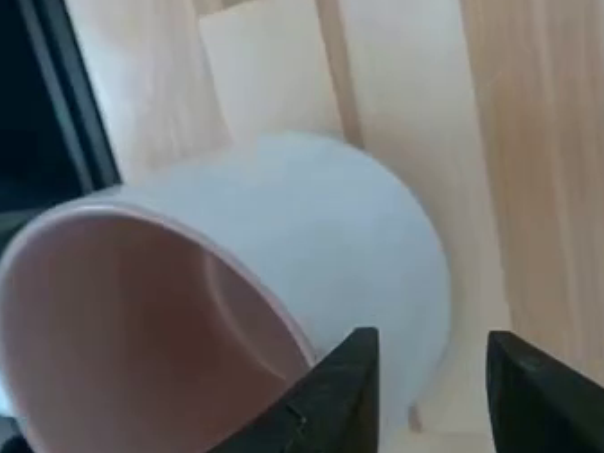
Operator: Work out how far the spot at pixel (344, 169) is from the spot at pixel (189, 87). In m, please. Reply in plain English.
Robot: The spot at pixel (344, 169) and the spot at pixel (189, 87) sit about 0.062 metres from each other.
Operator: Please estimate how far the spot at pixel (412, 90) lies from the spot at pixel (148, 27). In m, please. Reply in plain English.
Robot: The real-world distance between the spot at pixel (412, 90) and the spot at pixel (148, 27) is approximately 0.082 metres.
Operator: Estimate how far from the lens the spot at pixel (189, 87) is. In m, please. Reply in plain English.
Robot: The camera sees the spot at pixel (189, 87) at a depth of 0.178 metres.
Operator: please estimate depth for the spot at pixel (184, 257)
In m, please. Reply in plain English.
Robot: The distance between the camera and the spot at pixel (184, 257) comes out to 0.170 metres.
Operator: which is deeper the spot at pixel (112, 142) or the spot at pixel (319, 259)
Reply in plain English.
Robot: Of the spot at pixel (112, 142) and the spot at pixel (319, 259), the one farther from the camera is the spot at pixel (112, 142).
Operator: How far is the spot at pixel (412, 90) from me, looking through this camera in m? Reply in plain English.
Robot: The spot at pixel (412, 90) has a depth from the camera of 0.144 metres.
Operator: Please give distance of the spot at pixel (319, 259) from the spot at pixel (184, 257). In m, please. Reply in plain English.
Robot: A straight line from the spot at pixel (319, 259) to the spot at pixel (184, 257) would be 0.067 metres long.
